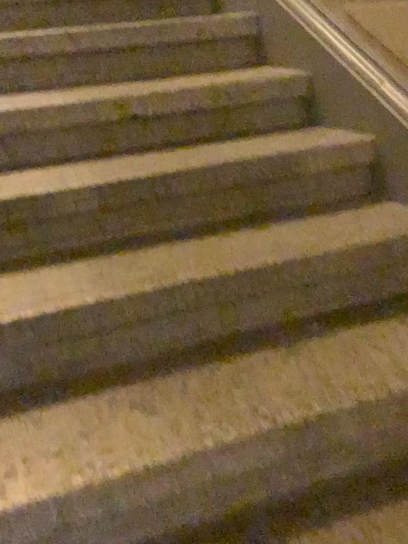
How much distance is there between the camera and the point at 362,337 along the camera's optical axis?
4.93 feet

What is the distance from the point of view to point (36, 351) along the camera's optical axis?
4.73 ft

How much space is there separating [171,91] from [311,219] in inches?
24.5

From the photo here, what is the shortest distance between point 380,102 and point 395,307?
0.56 metres

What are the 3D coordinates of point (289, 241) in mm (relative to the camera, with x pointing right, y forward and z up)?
(178, 1628, 63)

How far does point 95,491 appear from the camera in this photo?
1.19 metres

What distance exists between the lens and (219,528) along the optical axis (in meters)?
1.26

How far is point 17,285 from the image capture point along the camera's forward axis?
1.48 m

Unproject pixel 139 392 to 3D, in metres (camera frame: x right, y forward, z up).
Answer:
(-0.12, 1.40, -0.21)

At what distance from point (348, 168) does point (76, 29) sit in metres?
0.91

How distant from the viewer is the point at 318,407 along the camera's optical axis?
1.33 metres

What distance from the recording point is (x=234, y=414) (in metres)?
1.32

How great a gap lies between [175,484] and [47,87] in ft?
4.46

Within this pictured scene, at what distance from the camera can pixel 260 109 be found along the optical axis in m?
2.23

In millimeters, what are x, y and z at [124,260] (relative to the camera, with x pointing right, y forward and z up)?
(-158, 1559, 23)

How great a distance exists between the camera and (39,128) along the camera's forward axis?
2.03 metres
